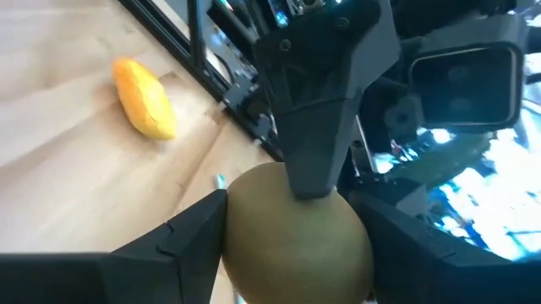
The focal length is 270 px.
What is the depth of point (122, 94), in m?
0.338
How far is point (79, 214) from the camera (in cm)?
24.0
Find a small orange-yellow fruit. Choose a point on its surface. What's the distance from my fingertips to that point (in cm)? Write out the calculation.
Where the fingertips would meet: at (295, 200), depth ≈ 10.9 cm
Small orange-yellow fruit: at (139, 88), depth ≈ 33.5 cm
Forward = object depth − fingertip depth = 33.5 − 10.9 = 22.6 cm
Right of the fingertips ≈ -16.9 cm
Down from the fingertips ≈ -9.9 cm
Straight-line distance = √(forward² + right² + down²) = √(22.6² + (-16.9)² + (-9.9)²) = 29.9 cm
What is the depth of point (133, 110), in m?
0.332
